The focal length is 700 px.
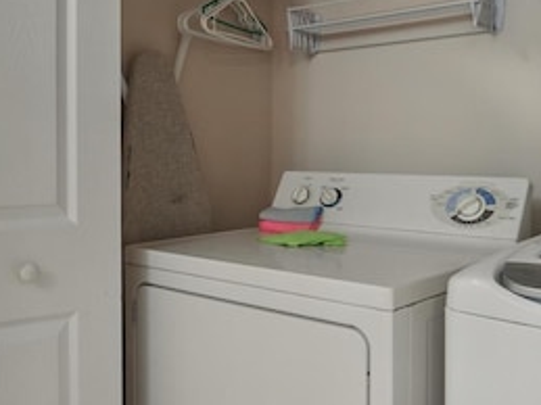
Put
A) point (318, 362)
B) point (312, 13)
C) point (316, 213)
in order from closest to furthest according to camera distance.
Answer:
point (318, 362), point (316, 213), point (312, 13)

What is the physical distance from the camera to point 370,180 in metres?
1.86

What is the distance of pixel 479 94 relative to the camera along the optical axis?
1874 millimetres

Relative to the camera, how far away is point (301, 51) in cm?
218

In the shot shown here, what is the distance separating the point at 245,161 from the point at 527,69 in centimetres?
83

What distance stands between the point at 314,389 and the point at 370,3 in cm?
120

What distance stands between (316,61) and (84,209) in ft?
3.38

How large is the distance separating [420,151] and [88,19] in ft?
3.30

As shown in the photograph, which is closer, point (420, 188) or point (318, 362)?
point (318, 362)

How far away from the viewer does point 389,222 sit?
180cm

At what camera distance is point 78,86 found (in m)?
1.38

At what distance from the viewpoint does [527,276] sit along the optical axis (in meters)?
1.15

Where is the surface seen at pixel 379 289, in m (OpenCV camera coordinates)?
(0.17, 0.14, 1.18)

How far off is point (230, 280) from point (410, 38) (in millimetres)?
961

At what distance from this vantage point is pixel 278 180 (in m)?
2.30

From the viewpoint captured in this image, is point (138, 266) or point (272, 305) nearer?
point (272, 305)

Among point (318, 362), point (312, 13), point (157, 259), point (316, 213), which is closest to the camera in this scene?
point (318, 362)

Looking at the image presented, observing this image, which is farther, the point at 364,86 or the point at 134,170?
the point at 364,86

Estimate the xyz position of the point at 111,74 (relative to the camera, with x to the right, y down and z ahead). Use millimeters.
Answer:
(-336, -271, 1431)

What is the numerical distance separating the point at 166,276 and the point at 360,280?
18.9 inches

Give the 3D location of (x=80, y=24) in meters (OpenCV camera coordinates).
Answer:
(-0.39, -0.36, 1.37)

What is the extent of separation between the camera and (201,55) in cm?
202

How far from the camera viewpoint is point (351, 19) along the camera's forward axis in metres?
2.05
